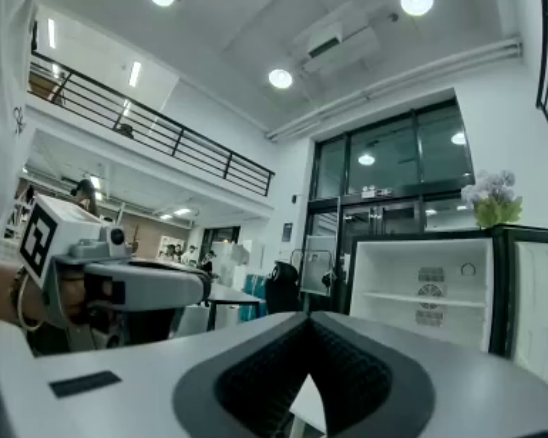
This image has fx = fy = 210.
Query: Compared with the spot at (416, 94), is the spot at (180, 94) closer to the camera?
Result: no
Query: checking depth order, the spot at (274, 155) or the spot at (339, 144) nearer the camera?
Result: spot at (339, 144)
Query: Camera distance of the spot at (490, 215) (m)? Number only.
Result: 0.34
Query: Estimate how far from the lens the spot at (434, 192) is. In m, please. Number only.
Result: 3.01
